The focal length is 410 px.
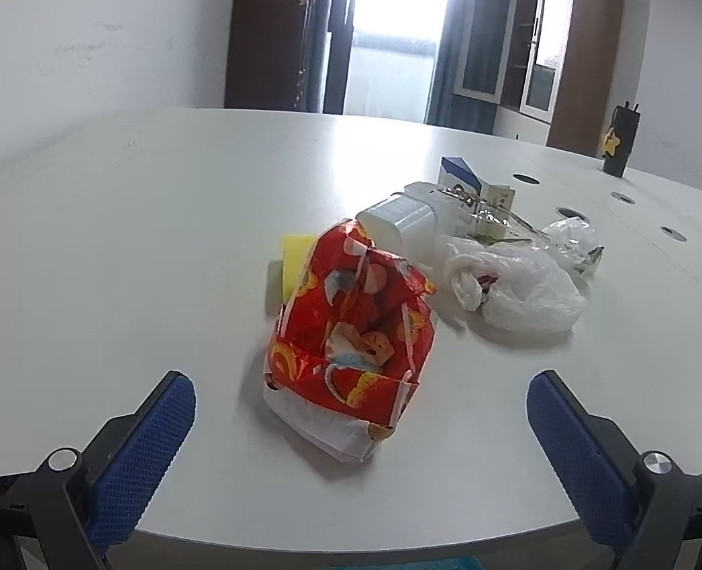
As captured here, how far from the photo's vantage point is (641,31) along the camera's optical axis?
162.6 cm

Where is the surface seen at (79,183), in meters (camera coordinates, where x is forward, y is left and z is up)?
(0.509, 0.405, 0.146)

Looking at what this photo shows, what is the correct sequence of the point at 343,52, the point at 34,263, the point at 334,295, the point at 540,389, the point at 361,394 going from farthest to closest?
the point at 343,52 → the point at 34,263 → the point at 334,295 → the point at 361,394 → the point at 540,389

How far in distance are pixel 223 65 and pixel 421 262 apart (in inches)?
89.23

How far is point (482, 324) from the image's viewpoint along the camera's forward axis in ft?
1.08

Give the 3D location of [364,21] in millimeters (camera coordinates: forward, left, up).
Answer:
(2924, -101, 2169)

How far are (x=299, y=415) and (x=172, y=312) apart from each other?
147 mm

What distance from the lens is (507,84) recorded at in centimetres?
273.2

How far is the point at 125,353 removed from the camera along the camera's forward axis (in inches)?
9.77

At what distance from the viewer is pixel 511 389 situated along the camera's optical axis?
10.49 inches

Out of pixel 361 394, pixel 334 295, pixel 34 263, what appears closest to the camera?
pixel 361 394

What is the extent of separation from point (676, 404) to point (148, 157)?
0.80m

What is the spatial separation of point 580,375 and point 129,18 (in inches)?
54.65

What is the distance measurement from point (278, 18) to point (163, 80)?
1.03m

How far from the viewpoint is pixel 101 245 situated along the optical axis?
0.36 meters

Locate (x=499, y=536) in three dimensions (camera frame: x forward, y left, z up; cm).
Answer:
(16.9, -7.3, -12.5)

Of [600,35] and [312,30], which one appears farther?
[312,30]

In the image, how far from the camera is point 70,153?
0.64 metres

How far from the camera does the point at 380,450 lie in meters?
0.21

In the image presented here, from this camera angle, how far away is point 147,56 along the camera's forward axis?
3.756 feet

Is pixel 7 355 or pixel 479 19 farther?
pixel 479 19

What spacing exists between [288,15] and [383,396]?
2.41 m

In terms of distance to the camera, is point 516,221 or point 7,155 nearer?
point 516,221
